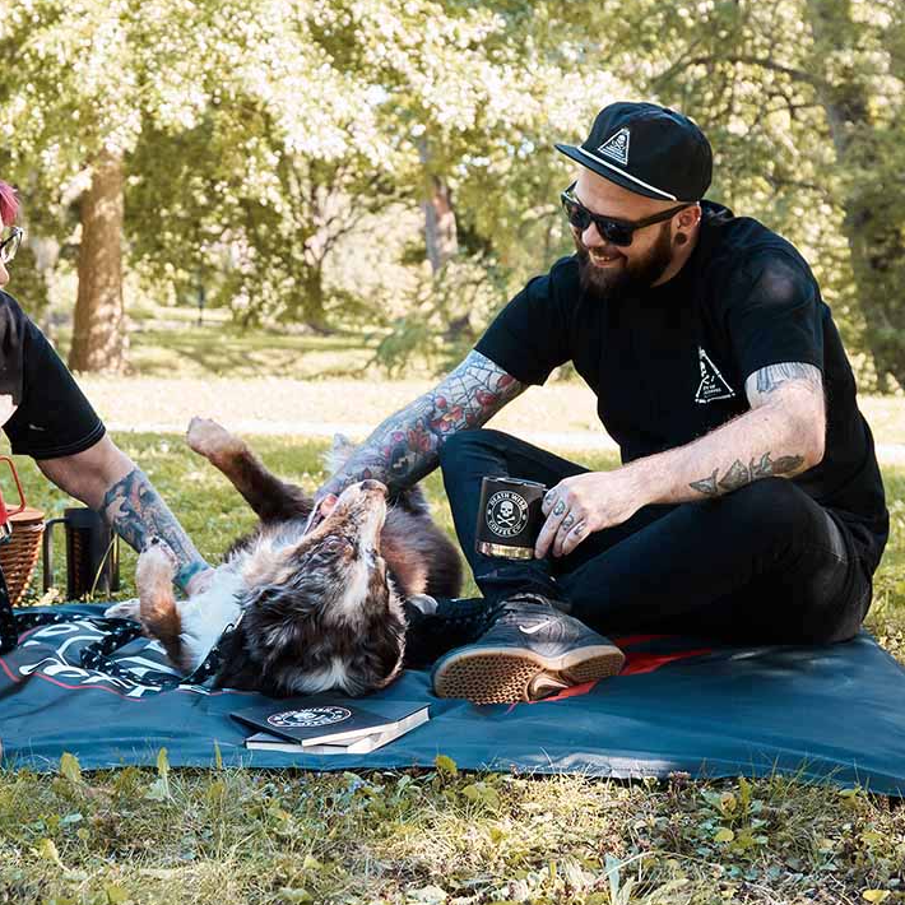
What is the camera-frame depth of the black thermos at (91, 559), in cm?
519.5
